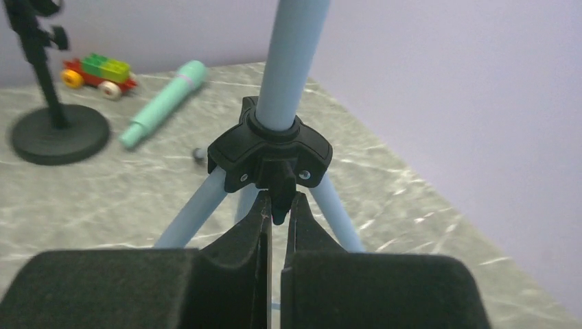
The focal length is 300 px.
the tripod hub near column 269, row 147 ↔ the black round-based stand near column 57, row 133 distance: 0.405 m
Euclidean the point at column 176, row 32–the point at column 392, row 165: 0.500 m
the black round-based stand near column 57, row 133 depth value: 0.398 m
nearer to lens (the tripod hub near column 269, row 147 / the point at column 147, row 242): The tripod hub near column 269, row 147
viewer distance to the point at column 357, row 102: 0.651 m
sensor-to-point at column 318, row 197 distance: 0.167 m
